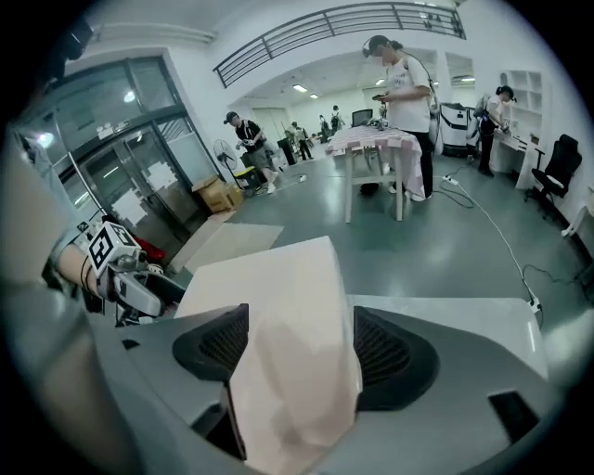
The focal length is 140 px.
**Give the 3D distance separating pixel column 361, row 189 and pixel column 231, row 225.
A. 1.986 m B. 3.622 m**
A.

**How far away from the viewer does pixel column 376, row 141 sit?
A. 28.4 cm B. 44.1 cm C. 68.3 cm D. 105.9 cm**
C.

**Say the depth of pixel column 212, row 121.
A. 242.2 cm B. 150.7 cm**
A.

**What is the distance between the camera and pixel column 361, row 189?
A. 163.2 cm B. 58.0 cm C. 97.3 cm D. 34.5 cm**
A.

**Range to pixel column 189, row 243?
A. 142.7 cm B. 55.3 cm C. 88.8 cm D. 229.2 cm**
D.

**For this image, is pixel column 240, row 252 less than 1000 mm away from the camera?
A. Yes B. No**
B.

